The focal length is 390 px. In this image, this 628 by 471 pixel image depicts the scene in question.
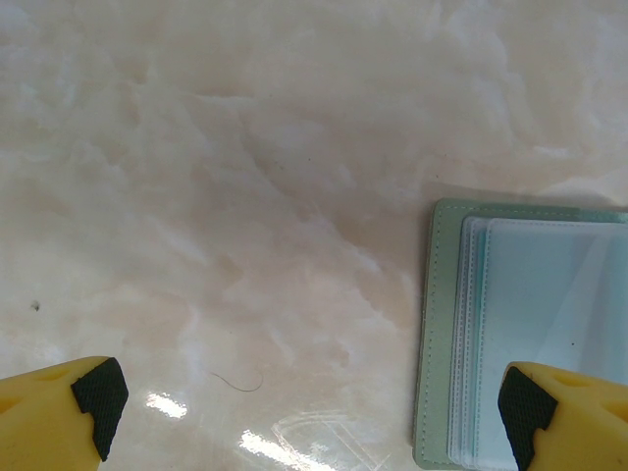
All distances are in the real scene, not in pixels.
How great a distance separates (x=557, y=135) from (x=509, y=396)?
113 millimetres

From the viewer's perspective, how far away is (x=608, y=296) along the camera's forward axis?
14.2cm

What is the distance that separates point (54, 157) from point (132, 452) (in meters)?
0.12

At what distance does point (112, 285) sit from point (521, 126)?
0.573 feet

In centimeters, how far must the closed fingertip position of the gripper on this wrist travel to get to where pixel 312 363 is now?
6.2

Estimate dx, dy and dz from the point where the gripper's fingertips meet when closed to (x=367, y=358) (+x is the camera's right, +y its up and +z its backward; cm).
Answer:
(2.3, -1.3, -6.0)

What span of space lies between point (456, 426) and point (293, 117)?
13.7 centimetres

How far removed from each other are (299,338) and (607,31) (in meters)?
0.17

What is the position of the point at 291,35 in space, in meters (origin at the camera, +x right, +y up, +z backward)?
(-0.006, 0.080, -0.151)

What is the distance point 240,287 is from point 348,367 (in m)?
0.05

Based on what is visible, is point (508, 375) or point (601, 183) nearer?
point (508, 375)

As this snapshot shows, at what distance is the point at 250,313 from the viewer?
15.3cm

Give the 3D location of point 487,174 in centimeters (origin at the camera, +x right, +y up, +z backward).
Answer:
(7.1, 2.6, -15.3)

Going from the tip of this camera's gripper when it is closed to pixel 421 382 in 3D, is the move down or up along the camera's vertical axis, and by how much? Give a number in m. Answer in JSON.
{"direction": "down", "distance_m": 0.022}

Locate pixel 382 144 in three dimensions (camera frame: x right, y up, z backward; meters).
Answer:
(0.029, 0.037, -0.152)

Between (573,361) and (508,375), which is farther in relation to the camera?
(573,361)

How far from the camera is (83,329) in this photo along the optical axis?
6.01 inches

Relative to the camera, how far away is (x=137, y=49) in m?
0.15

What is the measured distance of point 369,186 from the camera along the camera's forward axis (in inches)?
6.01

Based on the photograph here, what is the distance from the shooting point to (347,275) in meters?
0.15

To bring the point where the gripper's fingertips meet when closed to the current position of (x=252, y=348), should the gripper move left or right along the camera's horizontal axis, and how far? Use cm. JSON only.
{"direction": "left", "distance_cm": 2.3}

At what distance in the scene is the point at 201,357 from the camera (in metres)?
0.15

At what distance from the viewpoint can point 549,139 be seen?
6.01 inches

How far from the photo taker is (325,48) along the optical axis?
0.15m

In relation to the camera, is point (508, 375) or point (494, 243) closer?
point (508, 375)
